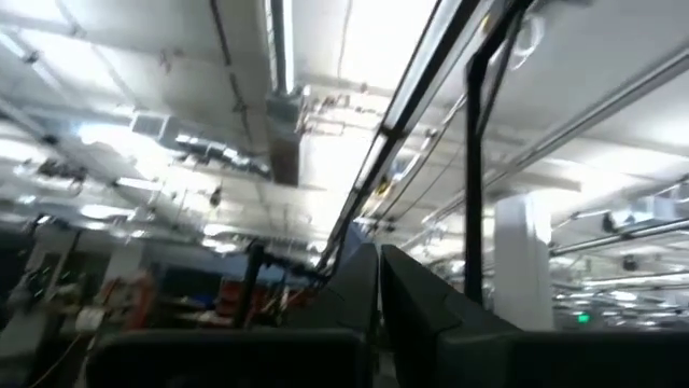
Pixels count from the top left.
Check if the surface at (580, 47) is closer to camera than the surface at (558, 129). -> Yep.
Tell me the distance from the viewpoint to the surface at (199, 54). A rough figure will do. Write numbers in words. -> Two hundred sixty-six centimetres.
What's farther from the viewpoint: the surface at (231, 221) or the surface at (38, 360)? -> The surface at (231, 221).
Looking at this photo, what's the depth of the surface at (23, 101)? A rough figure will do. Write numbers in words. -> Three hundred forty-one centimetres.
